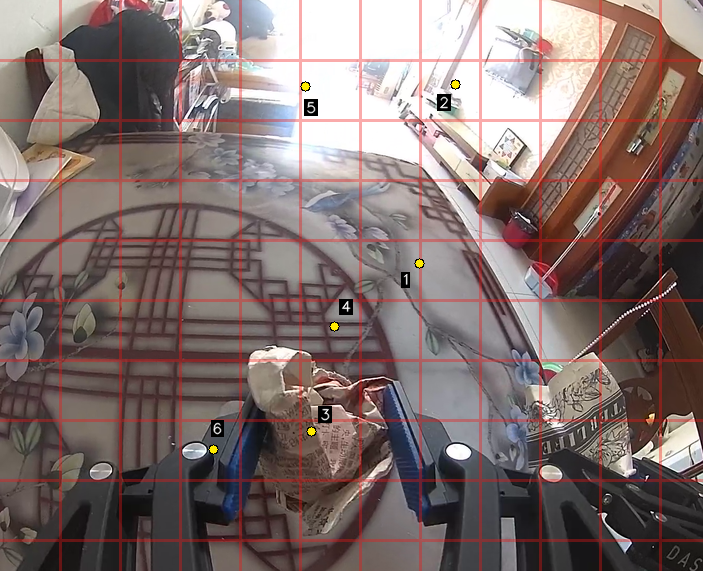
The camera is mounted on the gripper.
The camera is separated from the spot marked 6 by 7.1 centimeters.
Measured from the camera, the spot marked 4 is 31.0 centimeters away.
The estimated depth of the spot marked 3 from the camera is 8.4 centimeters.
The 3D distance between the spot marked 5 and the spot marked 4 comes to 180.5 centimeters.
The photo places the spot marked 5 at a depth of 162.7 centimeters.
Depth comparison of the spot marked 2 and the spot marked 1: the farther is the spot marked 2.
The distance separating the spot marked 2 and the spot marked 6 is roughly 411.1 centimeters.
